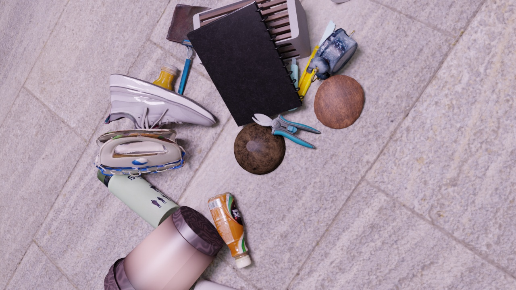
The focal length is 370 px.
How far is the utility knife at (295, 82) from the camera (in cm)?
81.8
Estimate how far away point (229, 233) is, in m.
0.796
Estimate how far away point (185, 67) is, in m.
0.916
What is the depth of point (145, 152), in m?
0.787
